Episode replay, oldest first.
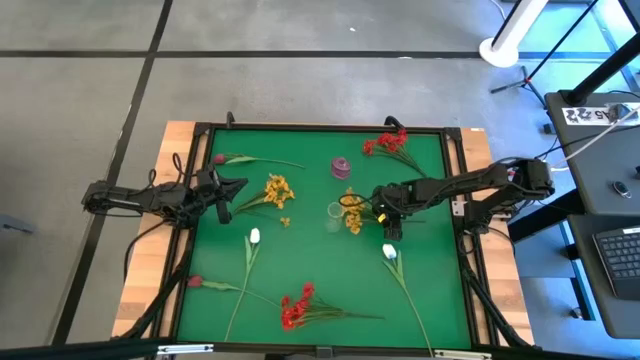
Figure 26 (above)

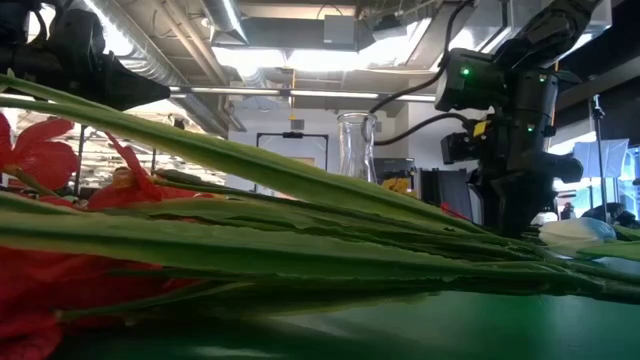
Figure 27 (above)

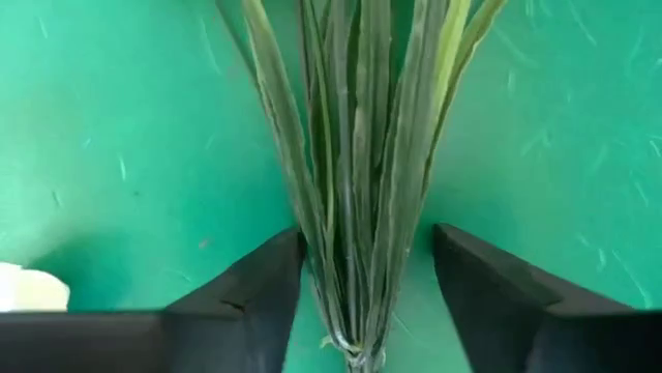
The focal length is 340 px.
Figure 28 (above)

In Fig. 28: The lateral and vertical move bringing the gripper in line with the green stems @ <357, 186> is 0.3 cm to the left and 2.2 cm up.
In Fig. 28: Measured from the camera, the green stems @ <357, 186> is 9.4 cm away.
